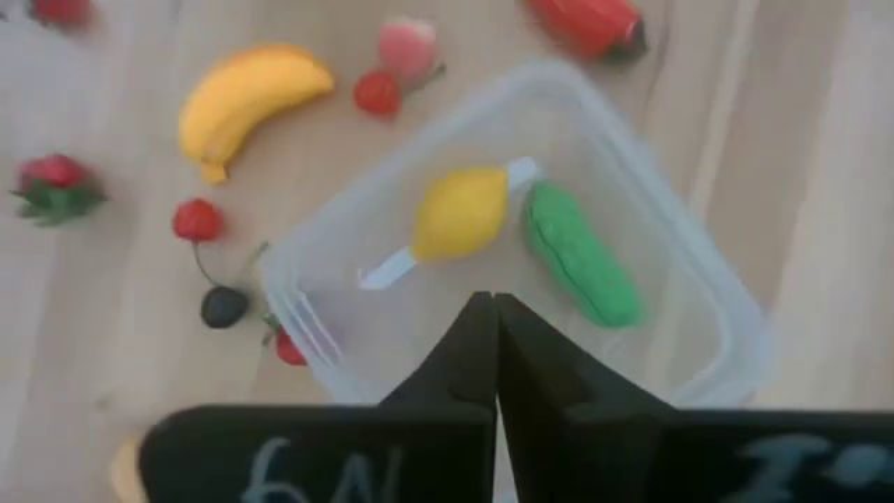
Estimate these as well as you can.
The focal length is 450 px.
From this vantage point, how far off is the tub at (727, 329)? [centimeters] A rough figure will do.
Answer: 25 centimetres.
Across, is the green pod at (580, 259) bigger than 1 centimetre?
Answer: yep
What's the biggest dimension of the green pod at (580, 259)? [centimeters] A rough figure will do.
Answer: close to 9 centimetres
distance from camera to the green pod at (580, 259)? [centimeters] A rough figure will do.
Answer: About 23 centimetres.
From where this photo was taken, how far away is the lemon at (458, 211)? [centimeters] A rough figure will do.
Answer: About 22 centimetres.
